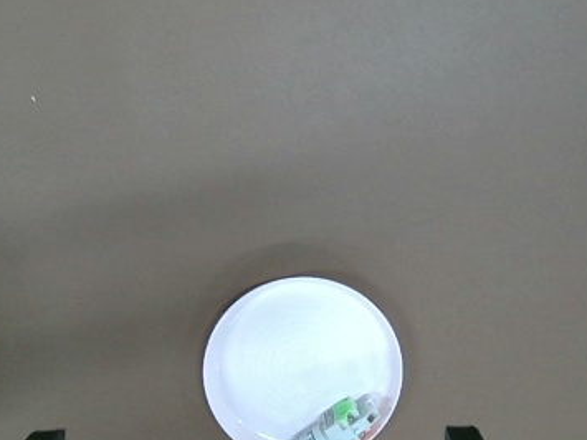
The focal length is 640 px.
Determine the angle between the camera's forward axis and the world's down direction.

10 deg

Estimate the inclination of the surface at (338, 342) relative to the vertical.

89 deg

